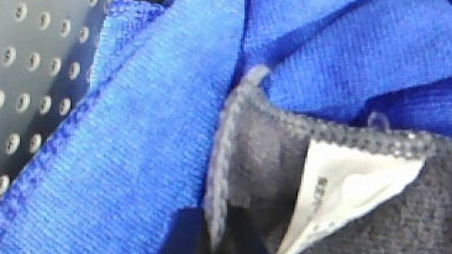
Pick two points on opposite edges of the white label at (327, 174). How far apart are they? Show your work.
Physical span ≈ 1.8 cm
Edge pixels: (308, 144), (355, 218)
Span in the image = sqrt((355 - 308)^2 + (218 - 144)^2) = 88 px
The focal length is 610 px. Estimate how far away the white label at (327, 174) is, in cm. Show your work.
Depth = focal length * physical span / span in the image = 610 * 1.8 / 88 = 12.5 cm
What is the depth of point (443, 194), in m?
0.130
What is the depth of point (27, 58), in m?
0.140
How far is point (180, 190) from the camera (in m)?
0.135
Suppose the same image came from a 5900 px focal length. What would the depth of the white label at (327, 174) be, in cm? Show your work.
Depth = focal length * physical span / span in the image = 5900 * 1.8 / 88 = 120.7 cm
